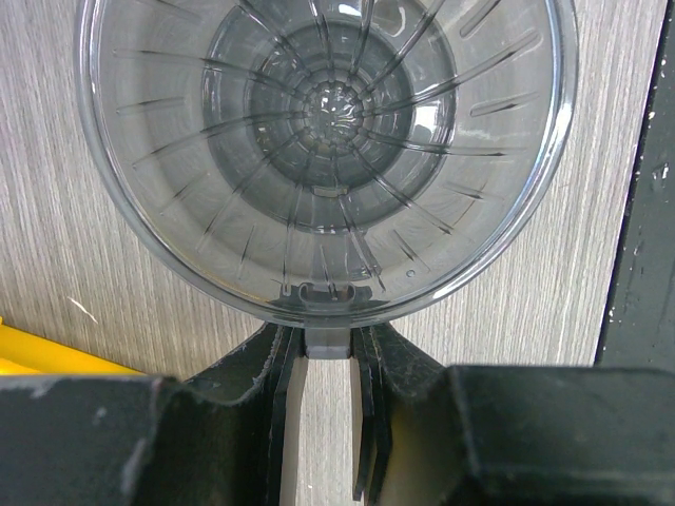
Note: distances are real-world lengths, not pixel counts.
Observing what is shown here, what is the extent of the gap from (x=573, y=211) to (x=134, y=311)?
31.0 cm

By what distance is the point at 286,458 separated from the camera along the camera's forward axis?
8.0 centimetres

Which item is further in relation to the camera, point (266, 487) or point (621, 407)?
point (266, 487)

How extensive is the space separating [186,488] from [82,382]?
0.50 inches

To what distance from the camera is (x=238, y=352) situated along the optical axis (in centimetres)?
9.2

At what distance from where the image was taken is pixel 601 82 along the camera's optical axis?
0.843ft

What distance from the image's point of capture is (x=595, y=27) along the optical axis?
0.248 metres

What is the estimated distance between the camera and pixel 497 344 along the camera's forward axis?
305 millimetres

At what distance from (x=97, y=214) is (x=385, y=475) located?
0.872ft

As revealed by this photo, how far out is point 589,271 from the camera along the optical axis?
292 millimetres

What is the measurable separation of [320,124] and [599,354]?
0.930ft

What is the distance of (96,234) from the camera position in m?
0.271

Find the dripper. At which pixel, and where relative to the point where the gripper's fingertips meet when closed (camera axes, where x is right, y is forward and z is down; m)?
[326, 158], offset (-0.002, 0.019, -0.058)

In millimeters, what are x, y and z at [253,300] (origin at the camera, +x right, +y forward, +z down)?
(-21, 102, 11)

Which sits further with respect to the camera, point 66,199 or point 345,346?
point 66,199

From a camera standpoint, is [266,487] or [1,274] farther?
[1,274]

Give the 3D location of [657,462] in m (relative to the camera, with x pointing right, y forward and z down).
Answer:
(0.024, 0.031, 0.015)

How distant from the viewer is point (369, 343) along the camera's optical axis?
9.8 cm
